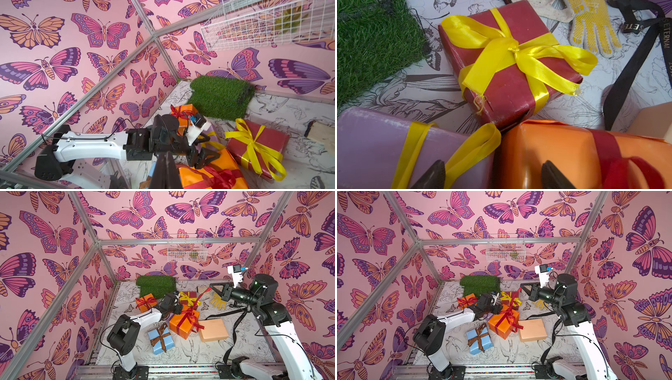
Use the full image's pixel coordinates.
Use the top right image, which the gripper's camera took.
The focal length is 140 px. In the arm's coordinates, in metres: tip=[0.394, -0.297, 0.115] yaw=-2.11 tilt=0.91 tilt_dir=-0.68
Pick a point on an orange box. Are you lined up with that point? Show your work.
Orange box: pixel (560, 150)
Spot straight below the gripper: (489, 166)
Error right in the image: about 0.047 m
Error up in the image: about 0.011 m
Image right, in the arm's axes = (cos(yaw), sin(yaw)) = (cos(-2.11), sin(-2.11)) = (-0.513, -0.858)
Image up, in the arm's axes = (-sin(yaw), cos(yaw)) = (0.858, -0.513)
Move = error right * image right + error up * image up = 0.047 * (-0.513, -0.858) + 0.011 * (0.858, -0.513) = (-0.015, -0.046) m
Target = tip + move = (0.394, -0.297) + (-0.015, -0.046) = (0.379, -0.343) m
Length of the move = sqrt((-0.015)^2 + (-0.046)^2) = 0.048 m
Lined up (within 0.02 m)? 0.048 >= 0.02, so no
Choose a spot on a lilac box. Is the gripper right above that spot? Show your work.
Lilac box: pixel (362, 150)
Spot straight below the gripper: (489, 166)
Error right in the image: about -0.098 m
Error up in the image: about 0.011 m
Image right, in the arm's axes = (cos(yaw), sin(yaw)) = (cos(-2.11), sin(-2.11)) = (-0.513, -0.858)
Image up, in the arm's axes = (-sin(yaw), cos(yaw)) = (0.858, -0.513)
Move = error right * image right + error up * image up = -0.098 * (-0.513, -0.858) + 0.011 * (0.858, -0.513) = (0.060, 0.078) m
Target = tip + move = (0.394, -0.297) + (0.060, 0.078) = (0.454, -0.219) m
Length of the move = sqrt(0.060^2 + 0.078^2) = 0.098 m
Lined up (within 0.02 m)? 0.098 >= 0.02, so no
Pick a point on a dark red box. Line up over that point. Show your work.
Dark red box: pixel (513, 49)
Spot straight below the gripper: (489, 166)
Error right in the image: about 0.024 m
Error up in the image: about 0.109 m
Image right, in the arm's axes = (cos(yaw), sin(yaw)) = (cos(-2.11), sin(-2.11)) = (-0.513, -0.858)
Image up, in the arm's axes = (-sin(yaw), cos(yaw)) = (0.858, -0.513)
Move = error right * image right + error up * image up = 0.024 * (-0.513, -0.858) + 0.109 * (0.858, -0.513) = (0.081, -0.077) m
Target = tip + move = (0.394, -0.297) + (0.081, -0.077) = (0.475, -0.374) m
Length of the move = sqrt(0.081^2 + (-0.077)^2) = 0.112 m
Lined up before moving (within 0.02 m)? 0.112 >= 0.02, so no
